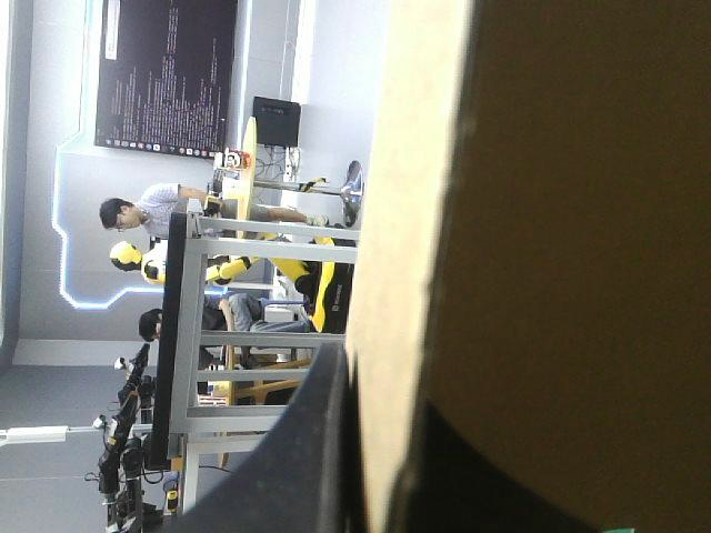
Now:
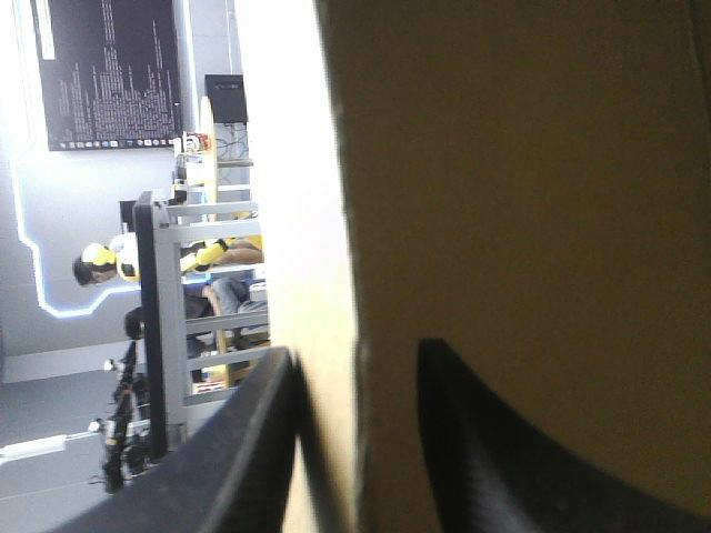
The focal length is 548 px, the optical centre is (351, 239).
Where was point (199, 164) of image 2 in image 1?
[235, 180]
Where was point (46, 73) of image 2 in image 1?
[104, 72]
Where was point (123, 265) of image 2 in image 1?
[147, 267]
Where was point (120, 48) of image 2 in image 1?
[178, 59]
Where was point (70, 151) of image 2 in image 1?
[114, 148]
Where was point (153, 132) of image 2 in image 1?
[196, 143]
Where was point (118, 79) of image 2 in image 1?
[171, 87]
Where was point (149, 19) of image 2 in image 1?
[210, 35]
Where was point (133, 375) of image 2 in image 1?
[142, 378]
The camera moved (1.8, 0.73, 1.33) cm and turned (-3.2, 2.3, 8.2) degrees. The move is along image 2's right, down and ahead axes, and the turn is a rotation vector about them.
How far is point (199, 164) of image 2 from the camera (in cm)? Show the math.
Match in image 1: (235, 180)
Lens distortion: small
With the camera's turn undone = (235, 180) rotated by (3.2, -2.3, -8.2) degrees = (201, 167)
Shift in y = 167 − 164 = 3 px, too small to triangulate
Depth by eye ≈ 355.9 cm
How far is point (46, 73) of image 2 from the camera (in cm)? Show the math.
Match in image 1: (104, 72)
Lens distortion: small
With the camera's turn undone = (104, 72) rotated by (3.2, -2.3, -8.2) degrees = (48, 75)
Shift in x = 48 − 46 = 2 px, too small to triangulate
Depth by eye ≈ 504.7 cm
